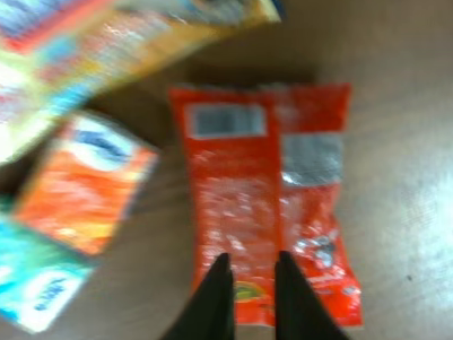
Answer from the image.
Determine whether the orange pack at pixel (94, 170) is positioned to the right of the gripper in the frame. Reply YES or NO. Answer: NO
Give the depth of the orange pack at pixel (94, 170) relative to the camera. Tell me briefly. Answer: Around 215 mm.
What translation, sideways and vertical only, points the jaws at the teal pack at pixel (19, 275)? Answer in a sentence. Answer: Go 140 mm to the left and 93 mm down.
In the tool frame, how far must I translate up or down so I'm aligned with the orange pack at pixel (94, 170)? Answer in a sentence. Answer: The up/down offset of the orange pack at pixel (94, 170) from the tool axis, in the gripper's own frame, is 37 mm down.
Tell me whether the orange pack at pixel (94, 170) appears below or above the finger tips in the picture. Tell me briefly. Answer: The orange pack at pixel (94, 170) appears above the finger tips in the picture.
